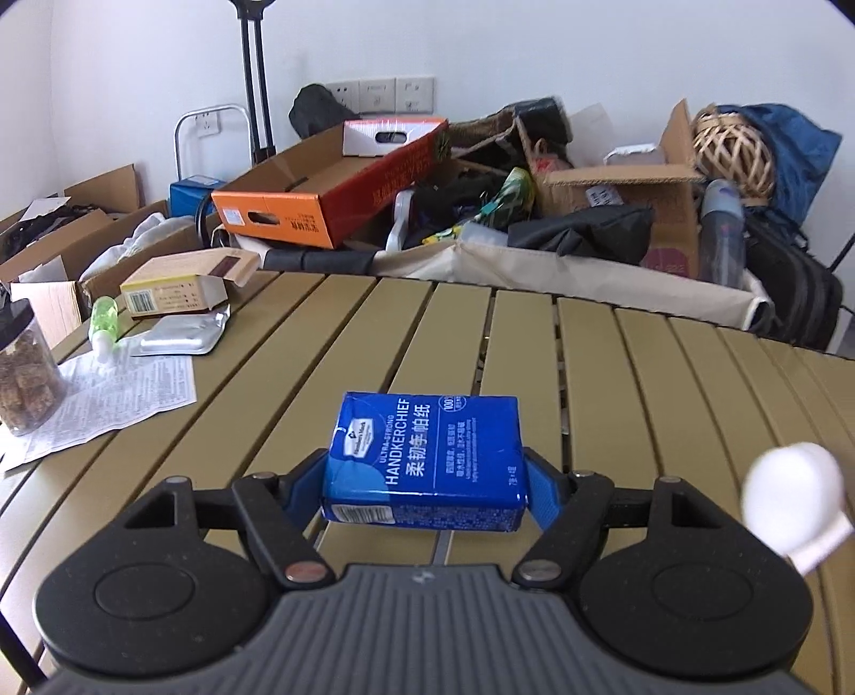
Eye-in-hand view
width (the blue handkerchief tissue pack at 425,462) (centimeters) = 6.9
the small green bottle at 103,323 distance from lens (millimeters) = 307
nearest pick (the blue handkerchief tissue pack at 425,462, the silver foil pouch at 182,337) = blue handkerchief tissue pack
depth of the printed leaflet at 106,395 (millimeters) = 254
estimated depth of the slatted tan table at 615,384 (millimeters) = 270
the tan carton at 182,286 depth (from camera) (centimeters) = 34.2
